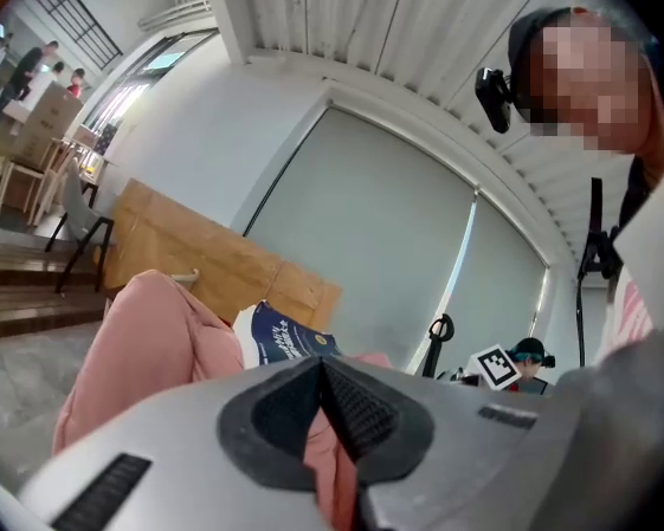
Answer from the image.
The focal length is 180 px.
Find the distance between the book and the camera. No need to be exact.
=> 330 mm.
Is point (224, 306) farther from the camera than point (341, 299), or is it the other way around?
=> Point (341, 299).
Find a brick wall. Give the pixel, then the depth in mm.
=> Brick wall not visible.
